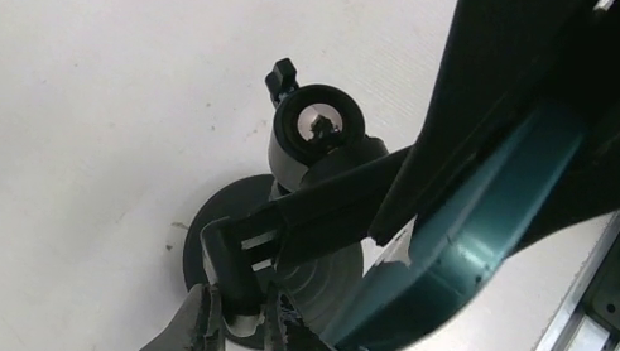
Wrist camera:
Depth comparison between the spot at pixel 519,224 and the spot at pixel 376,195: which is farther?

the spot at pixel 376,195

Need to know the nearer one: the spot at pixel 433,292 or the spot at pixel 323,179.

the spot at pixel 433,292

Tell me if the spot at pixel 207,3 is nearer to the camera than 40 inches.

yes

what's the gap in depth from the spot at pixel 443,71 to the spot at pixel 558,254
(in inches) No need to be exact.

12 inches

